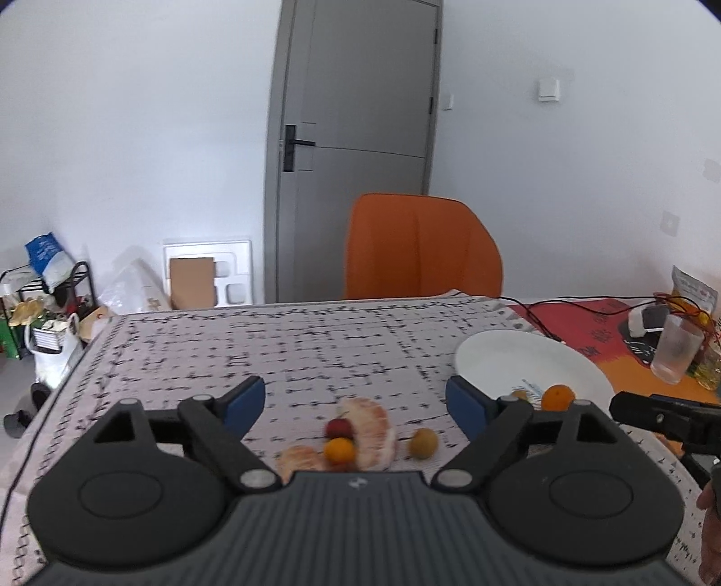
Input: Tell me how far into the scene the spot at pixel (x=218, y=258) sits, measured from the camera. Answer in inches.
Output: 63.6 in from the camera.
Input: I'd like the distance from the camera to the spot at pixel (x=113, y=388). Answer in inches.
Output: The spot at pixel (x=113, y=388) sits about 11.6 in away.
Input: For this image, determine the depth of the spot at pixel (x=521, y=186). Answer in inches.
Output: Roughly 44.7 in.
